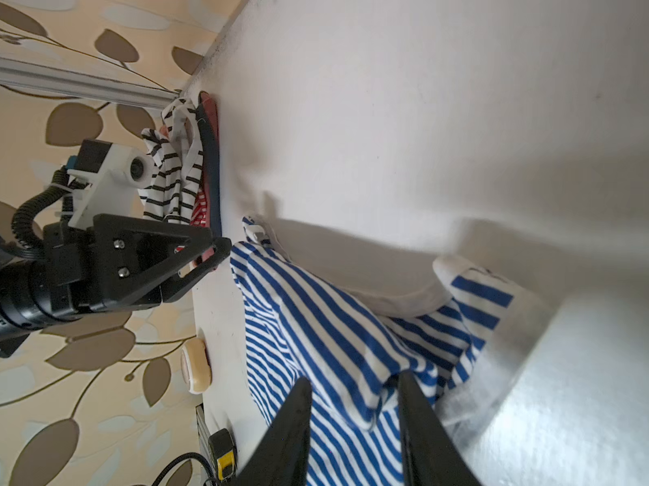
### need to line the fingers up with the black-striped cloth near (167, 198), which way, left or right? Reply in plain English.
The black-striped cloth near (167, 198) is positioned to the gripper's left.

### Would the hand remain short of the black-striped cloth near (167, 198) following a 400 mm forward move along its axis? Write 1 for yes and 0 for no.
0

